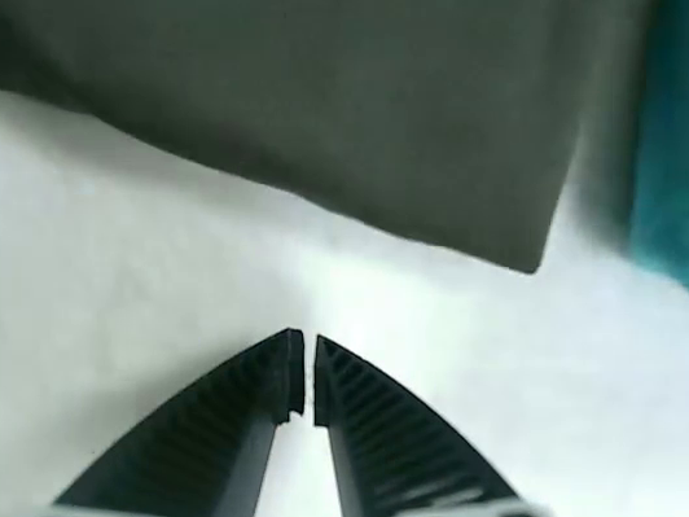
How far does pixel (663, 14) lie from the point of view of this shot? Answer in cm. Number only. 13.8
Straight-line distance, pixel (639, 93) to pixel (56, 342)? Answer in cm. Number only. 14.6
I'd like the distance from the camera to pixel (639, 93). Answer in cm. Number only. 14.4
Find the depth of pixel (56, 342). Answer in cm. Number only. 12.3
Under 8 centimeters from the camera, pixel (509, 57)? no
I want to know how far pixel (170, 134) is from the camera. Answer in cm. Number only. 12.8
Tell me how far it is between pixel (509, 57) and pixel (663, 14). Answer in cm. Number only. 3.7
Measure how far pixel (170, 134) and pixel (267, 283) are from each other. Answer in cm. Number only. 3.9
